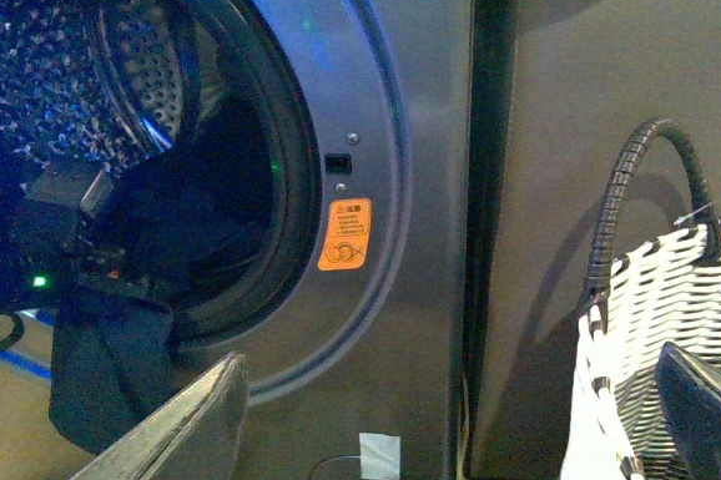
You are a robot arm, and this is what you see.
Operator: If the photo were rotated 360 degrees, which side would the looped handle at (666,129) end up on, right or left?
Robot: Right
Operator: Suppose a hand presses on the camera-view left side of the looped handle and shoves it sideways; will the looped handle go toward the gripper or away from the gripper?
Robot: Away from the gripper
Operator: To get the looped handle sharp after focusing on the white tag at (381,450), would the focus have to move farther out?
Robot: No
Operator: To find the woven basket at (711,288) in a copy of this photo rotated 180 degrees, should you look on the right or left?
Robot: Left
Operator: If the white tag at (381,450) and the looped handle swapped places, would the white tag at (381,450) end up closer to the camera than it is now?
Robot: Yes
